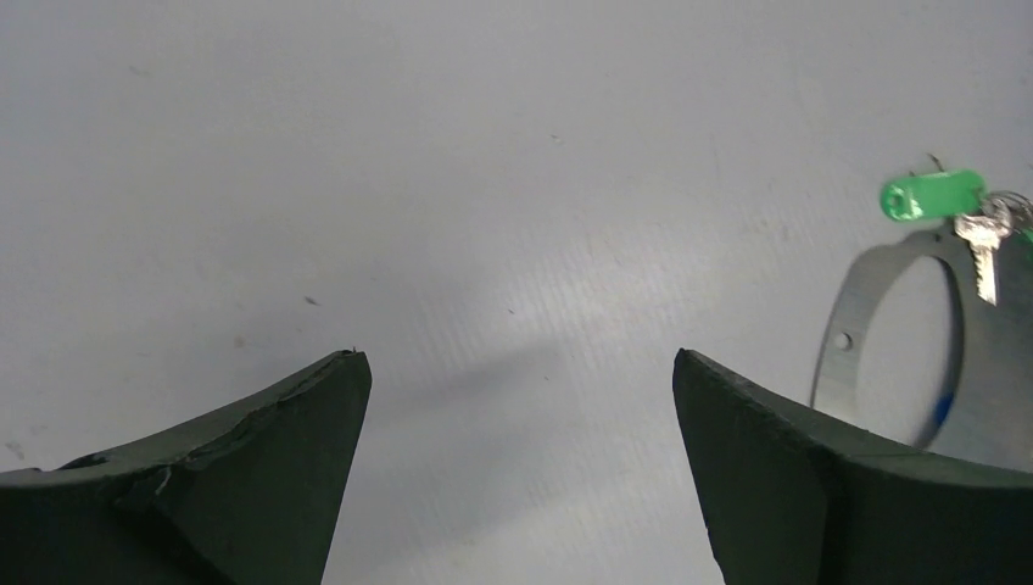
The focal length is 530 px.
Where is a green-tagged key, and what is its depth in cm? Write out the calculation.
Pixel: (934, 195)
Edge pixels: (880, 204), (984, 188)
Apparent size = √((984 − 880)² + (204 − 188)²) = 105 px
Real size ≈ 5.7 cm
Depth = focal length × real size / apparent size = 530 × 5.7 / 105 = 28.8 cm
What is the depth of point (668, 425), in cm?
26.4
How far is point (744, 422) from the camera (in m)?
0.101
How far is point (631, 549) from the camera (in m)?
0.259
